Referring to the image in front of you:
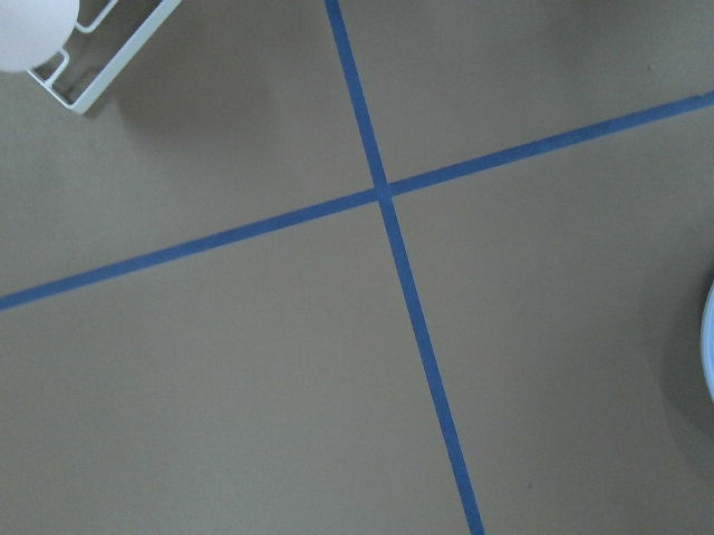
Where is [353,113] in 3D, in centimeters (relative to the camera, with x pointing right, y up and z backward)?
(-0.3, 11.4, -37.5)

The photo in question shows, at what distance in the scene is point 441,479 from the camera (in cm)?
36.8

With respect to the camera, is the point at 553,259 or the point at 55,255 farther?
the point at 55,255

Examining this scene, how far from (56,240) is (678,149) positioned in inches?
17.89

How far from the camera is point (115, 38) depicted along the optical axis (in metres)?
0.382

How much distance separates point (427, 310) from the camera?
1.215 ft

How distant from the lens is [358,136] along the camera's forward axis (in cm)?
37.5

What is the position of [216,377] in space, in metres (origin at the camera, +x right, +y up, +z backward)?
(-0.103, -0.078, -0.379)

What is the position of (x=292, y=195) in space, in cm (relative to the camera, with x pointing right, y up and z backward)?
(-4.7, 5.5, -37.7)

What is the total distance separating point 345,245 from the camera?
1.228ft

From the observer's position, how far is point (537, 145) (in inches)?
14.42

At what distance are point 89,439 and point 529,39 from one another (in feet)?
1.419

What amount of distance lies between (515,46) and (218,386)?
325mm

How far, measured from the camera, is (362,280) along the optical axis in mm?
373

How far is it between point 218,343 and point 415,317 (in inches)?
5.71

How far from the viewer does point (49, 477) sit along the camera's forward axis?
15.22 inches

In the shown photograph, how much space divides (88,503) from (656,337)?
0.427 m

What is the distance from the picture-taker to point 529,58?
0.367 meters

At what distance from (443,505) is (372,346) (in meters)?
0.123
